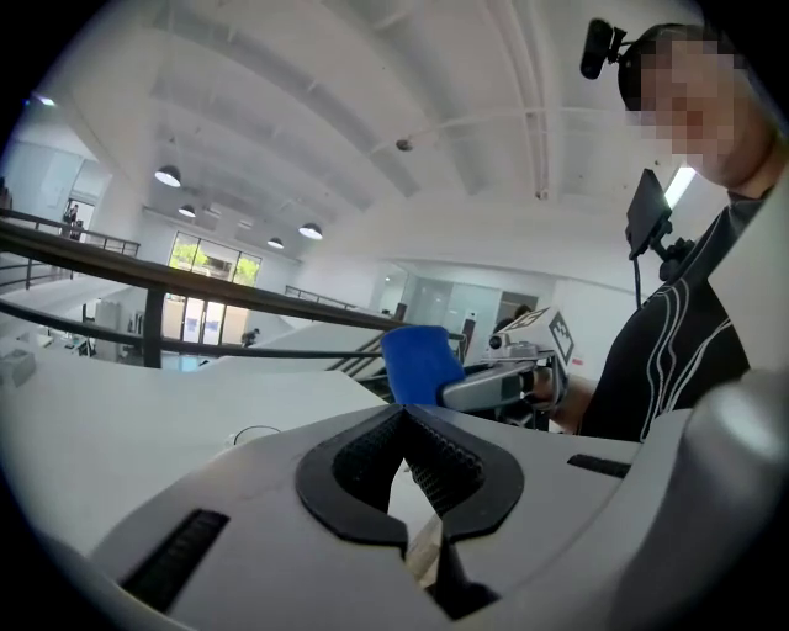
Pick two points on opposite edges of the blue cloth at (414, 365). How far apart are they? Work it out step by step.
Physical size ≈ 6.0 cm
Endpoints: (388, 372), (455, 357)
Size in pixels = sqrt((455 - 388)^2 + (372 - 357)^2) = 69 px
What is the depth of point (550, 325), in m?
0.169
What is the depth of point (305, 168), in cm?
323.7
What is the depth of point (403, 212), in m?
4.017
